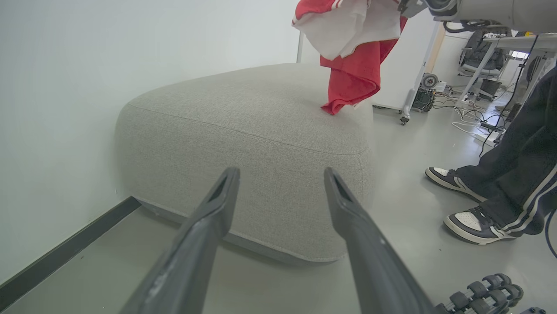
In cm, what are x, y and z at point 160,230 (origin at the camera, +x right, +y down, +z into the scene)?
(-30.3, 16.5, 53.0)

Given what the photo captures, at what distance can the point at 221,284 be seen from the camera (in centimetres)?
44.2

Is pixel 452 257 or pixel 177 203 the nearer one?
pixel 177 203

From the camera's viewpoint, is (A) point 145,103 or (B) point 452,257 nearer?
(A) point 145,103

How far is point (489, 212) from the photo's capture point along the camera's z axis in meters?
0.627

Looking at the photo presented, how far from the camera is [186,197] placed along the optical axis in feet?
1.388

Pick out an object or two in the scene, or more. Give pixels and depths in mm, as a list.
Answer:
- grey seat (243,113): 382 mm
- wheeled white panel (414,87): 1498 mm

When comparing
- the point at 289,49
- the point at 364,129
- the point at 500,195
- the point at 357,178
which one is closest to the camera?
the point at 357,178

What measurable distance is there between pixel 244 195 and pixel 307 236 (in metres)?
0.133

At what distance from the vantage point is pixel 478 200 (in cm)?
79.9

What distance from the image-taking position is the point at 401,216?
695mm

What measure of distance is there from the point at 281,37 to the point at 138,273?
4.004 ft

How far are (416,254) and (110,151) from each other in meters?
0.832

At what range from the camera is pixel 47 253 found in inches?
15.80

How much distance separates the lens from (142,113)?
402mm

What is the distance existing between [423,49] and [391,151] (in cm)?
86.4

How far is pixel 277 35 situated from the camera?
1.093 meters

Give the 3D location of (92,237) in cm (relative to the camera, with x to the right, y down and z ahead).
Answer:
(-44.2, 16.7, 47.8)
